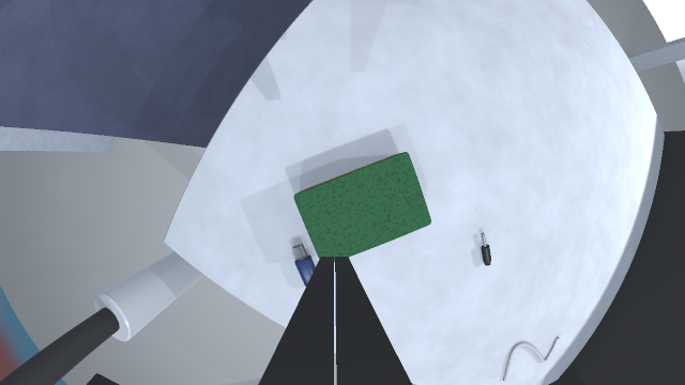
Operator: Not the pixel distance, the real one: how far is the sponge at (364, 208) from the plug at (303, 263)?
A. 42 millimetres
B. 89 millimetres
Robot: B.
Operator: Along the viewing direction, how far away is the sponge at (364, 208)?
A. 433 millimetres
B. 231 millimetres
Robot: B.
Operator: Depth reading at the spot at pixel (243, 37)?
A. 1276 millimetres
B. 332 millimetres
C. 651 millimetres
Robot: C.
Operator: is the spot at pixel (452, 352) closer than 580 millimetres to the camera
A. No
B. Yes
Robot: B.
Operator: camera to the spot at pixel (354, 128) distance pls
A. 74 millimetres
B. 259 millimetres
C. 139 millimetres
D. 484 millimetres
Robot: B.
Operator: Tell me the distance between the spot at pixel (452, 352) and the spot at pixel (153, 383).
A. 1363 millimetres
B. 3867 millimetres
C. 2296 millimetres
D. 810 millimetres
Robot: C.
